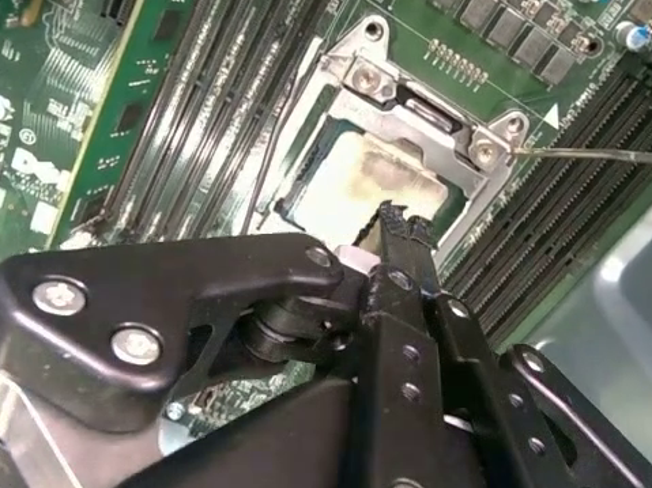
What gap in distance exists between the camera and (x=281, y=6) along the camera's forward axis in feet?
0.541

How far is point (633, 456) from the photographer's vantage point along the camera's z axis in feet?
0.316

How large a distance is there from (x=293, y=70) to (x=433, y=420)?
0.128 metres

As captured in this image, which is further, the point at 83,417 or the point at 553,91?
the point at 553,91

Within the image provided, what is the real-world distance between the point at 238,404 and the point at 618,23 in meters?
0.208

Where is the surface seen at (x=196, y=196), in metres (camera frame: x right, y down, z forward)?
(-0.045, -0.017, 0.194)

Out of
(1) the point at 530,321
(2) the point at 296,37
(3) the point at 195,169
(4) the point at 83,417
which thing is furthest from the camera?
(1) the point at 530,321

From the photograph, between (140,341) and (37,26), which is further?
(37,26)

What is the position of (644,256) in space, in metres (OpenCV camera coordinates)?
(0.116, 0.004, 0.190)

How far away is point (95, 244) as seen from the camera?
19.7 centimetres

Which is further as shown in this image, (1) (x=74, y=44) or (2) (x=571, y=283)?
(2) (x=571, y=283)

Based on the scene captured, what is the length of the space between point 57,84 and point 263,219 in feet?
0.255

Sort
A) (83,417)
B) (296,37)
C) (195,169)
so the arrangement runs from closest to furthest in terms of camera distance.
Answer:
(83,417) → (296,37) → (195,169)

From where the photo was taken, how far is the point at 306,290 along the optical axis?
0.344 ft

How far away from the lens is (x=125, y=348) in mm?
69

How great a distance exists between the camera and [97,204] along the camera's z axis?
182mm

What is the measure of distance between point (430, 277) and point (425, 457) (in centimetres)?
7.5

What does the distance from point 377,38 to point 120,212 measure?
107 mm

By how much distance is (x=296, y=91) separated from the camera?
0.176m

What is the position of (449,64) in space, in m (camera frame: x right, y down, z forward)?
(0.039, -0.057, 0.172)

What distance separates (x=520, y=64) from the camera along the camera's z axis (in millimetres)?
170

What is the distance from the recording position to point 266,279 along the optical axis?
0.321ft

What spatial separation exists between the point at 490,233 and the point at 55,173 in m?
0.156
